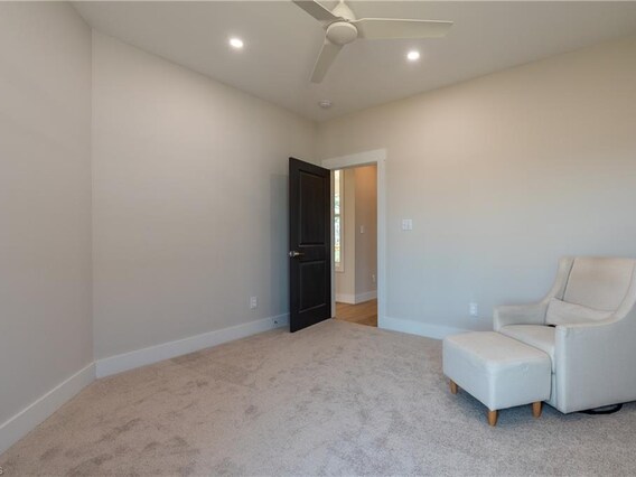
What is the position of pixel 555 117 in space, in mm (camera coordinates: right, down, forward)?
(2064, -1054, 2868)

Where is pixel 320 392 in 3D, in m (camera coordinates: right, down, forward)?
(0.02, 1.05, 2.24)

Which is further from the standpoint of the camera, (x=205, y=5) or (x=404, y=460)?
(x=205, y=5)

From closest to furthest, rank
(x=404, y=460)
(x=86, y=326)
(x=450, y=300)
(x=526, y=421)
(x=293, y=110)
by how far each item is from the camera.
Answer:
1. (x=404, y=460)
2. (x=526, y=421)
3. (x=86, y=326)
4. (x=450, y=300)
5. (x=293, y=110)

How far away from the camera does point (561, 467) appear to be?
151 cm

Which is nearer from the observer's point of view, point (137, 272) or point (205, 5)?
point (205, 5)

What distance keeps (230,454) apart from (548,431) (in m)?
1.69

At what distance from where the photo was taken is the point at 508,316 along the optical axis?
242 cm

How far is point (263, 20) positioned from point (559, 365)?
9.69ft

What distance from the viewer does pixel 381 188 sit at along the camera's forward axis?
3.88m

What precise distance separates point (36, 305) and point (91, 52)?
6.22ft

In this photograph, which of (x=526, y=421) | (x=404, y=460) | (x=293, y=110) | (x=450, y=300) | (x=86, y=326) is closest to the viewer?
(x=404, y=460)

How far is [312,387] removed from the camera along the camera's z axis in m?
2.30

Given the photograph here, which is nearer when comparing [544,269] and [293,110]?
[544,269]

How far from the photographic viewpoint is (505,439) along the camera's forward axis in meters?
1.72

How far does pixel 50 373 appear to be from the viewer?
78.0 inches

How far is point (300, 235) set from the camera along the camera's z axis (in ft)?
12.6

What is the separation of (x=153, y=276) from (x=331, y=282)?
2.29m

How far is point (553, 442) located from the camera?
169 cm

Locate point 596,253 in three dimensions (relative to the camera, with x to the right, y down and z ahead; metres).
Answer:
(2.25, 0.12, 2.67)

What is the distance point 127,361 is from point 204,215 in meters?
1.41

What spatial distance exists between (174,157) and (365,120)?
7.56 ft

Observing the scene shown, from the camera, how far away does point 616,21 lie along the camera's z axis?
2.42 meters
